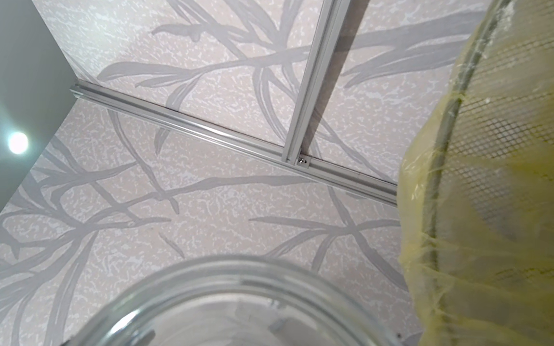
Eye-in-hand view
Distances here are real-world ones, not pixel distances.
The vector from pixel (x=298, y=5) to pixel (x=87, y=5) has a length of 38.5 centimetres.
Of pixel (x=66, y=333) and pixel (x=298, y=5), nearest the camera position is pixel (x=298, y=5).
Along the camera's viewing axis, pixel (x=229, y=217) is 68.0 centimetres out.
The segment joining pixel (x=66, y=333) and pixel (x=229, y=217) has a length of 36.5 centimetres.
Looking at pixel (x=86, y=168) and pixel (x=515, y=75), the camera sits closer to pixel (x=515, y=75).
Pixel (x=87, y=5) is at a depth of 53.5 centimetres.
